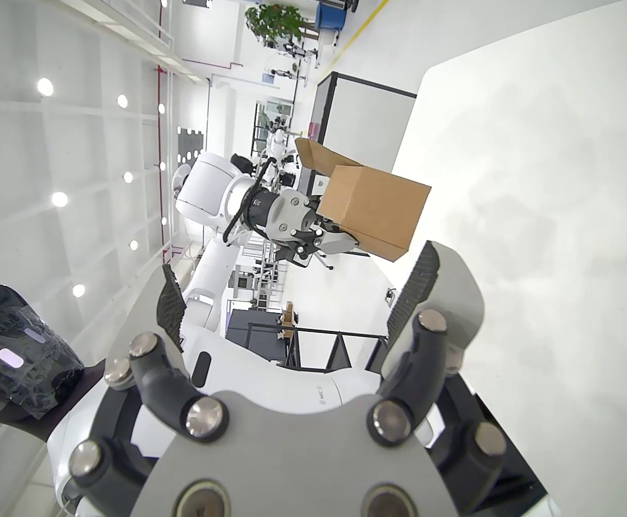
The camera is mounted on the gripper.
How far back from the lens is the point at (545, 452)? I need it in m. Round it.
0.3m
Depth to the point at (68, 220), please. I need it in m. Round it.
3.8m
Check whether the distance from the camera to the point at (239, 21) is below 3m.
no
